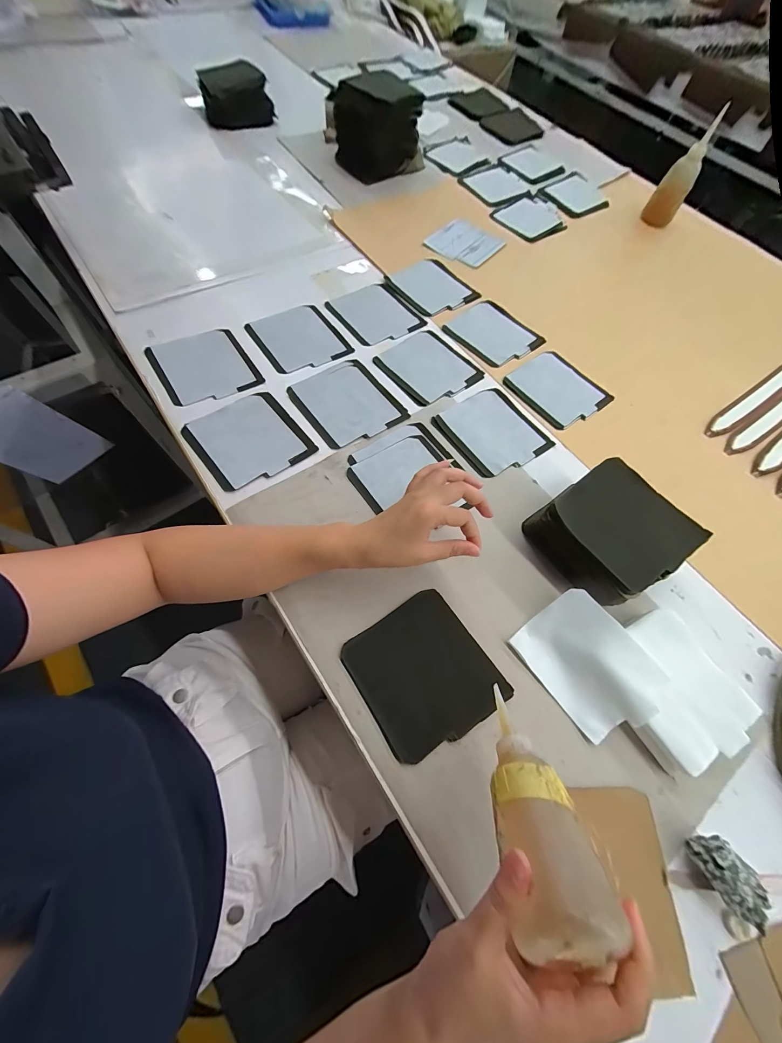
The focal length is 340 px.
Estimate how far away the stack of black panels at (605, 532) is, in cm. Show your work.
Opposite edges: (572, 484), (663, 579)
Physical size: about 16.1 cm
Size in the image = sqrt((663 - 572)^2 + (579 - 484)^2) = 132 px
Depth = focal length * physical size / size in the image = 340 * 16.1 / 132 = 41.5 cm
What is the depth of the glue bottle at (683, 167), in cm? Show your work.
Opposite edges: (729, 101), (649, 226)
Physical size: about 30.7 cm
Size in the image = sqrt((729 - 649)^2 + (226 - 101)^2) = 148 px
Depth = focal length * physical size / size in the image = 340 * 30.7 / 148 = 70.5 cm
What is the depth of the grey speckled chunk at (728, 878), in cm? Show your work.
Opposite edges: (691, 836), (762, 934)
Physical size: about 10.6 cm
Size in the image = sqrt((762 - 691)^2 + (934 - 836)^2) = 121 px
Depth = focal length * physical size / size in the image = 340 * 10.6 / 121 = 29.8 cm
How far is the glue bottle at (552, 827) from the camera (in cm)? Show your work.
Opposite edges: (494, 685), (585, 970)
Physical size: about 23.0 cm
Size in the image = sqrt((585 - 494)^2 + (970 - 685)^2) = 299 px
Depth = focal length * physical size / size in the image = 340 * 23.0 / 299 = 26.2 cm
